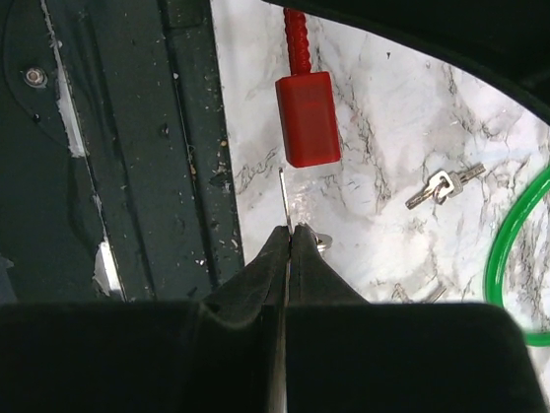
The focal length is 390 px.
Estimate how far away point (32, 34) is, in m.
0.216
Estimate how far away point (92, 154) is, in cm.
24.2
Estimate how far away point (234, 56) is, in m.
0.248
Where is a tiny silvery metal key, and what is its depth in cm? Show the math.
Position in the image: (446, 185)
Edge pixels: (407, 207), (481, 163)
Apparent span = sqrt((481 - 407)**2 + (207 - 163)**2) = 86 px
Physical span ~ 7.2 cm
Depth = focal length * physical span / apparent span = 390 * 7.2 / 86 = 32.7 cm
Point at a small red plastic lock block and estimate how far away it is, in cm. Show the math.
Position in the image: (305, 95)
Edge pixels: (302, 74), (315, 165)
Apparent span = sqrt((315 - 302)**2 + (165 - 74)**2) = 92 px
Physical span ~ 3.0 cm
Depth = focal length * physical span / apparent span = 390 * 3.0 / 92 = 12.7 cm
